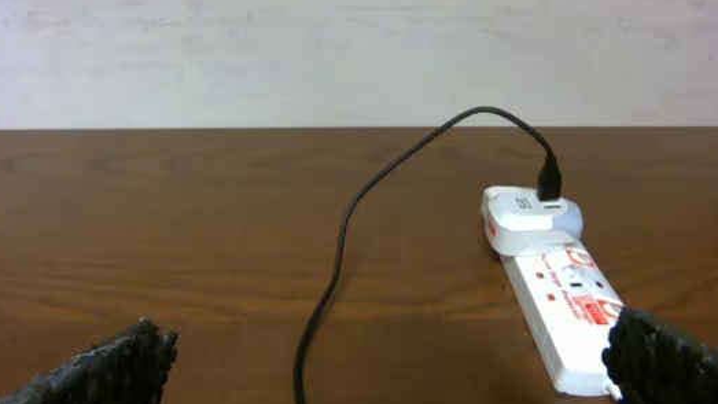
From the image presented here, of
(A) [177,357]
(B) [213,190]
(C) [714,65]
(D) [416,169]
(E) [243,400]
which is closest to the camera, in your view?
(E) [243,400]

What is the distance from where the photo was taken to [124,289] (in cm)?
35.4

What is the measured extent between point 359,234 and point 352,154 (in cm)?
16.4

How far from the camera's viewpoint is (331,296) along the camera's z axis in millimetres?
344

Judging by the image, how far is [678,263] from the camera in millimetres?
366

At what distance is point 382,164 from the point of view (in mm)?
525

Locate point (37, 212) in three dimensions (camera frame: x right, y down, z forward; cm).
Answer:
(-31.9, 1.0, 45.0)

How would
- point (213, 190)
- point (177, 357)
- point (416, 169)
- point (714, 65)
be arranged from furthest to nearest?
point (714, 65)
point (416, 169)
point (213, 190)
point (177, 357)

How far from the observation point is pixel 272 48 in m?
0.565

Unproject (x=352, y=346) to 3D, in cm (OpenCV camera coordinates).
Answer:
(-0.4, 9.8, 30.2)

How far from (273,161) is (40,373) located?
1.013ft

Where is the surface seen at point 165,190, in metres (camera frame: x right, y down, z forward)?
(-0.207, -0.013, 0.483)

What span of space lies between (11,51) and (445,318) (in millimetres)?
626

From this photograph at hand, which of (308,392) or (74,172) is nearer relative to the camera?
(308,392)

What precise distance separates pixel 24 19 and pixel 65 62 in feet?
0.200

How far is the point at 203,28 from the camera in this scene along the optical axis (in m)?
0.554

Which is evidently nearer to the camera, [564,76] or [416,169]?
[416,169]

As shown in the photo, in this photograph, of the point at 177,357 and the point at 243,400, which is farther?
the point at 177,357

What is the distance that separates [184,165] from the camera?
20.95 inches

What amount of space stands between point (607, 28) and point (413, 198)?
13.70 inches

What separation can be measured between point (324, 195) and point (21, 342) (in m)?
0.270

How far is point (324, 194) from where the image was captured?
469mm

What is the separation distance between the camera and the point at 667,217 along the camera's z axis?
0.424m
